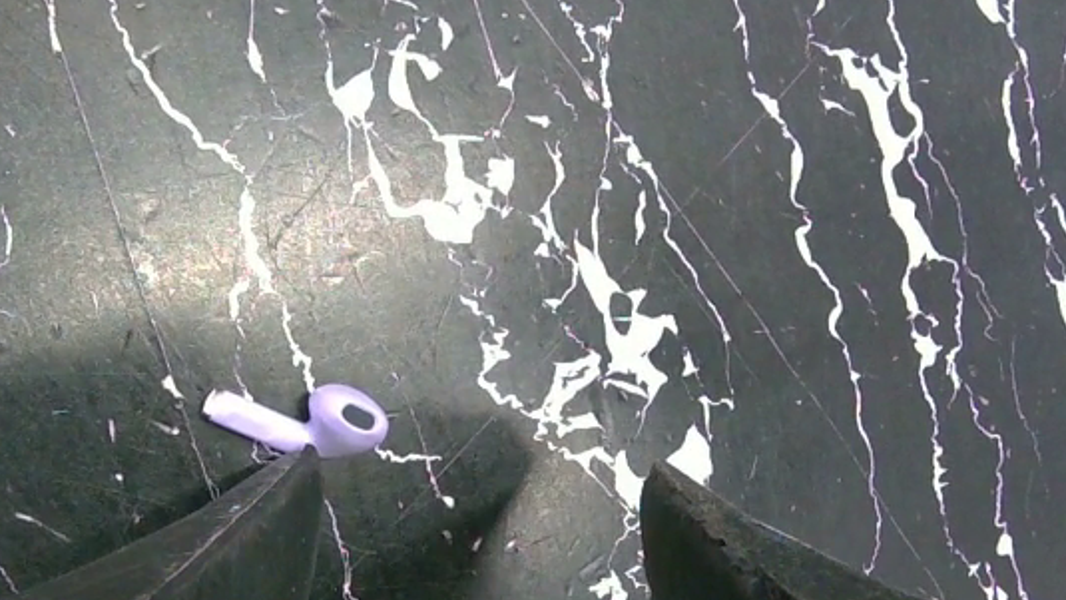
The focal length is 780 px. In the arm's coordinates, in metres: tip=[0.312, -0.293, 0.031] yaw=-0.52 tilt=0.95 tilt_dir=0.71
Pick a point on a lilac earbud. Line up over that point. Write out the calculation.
Lilac earbud: pixel (347, 421)
Spot straight below the gripper: (447, 467)
Offset right in the picture ≈ -0.022 m
Offset up in the picture ≈ 0.010 m
Picture right, in the arm's axes = (cos(yaw), sin(yaw)) = (cos(-0.52), sin(-0.52)) = (0.868, -0.497)
Picture up, in the arm's axes = (-sin(yaw), cos(yaw)) = (0.497, 0.868)
Move = offset right · picture right + offset up · picture up = -0.022 · (0.868, -0.497) + 0.010 · (0.497, 0.868) = (-0.014, 0.020) m
Target = tip + move = (0.312, -0.293) + (-0.014, 0.020) = (0.298, -0.273) m
Distance to move = √((-0.014)² + 0.020²) = 0.024 m
Lined up to begin with (within 0.02 m)? 0.024 ≥ 0.02, so no
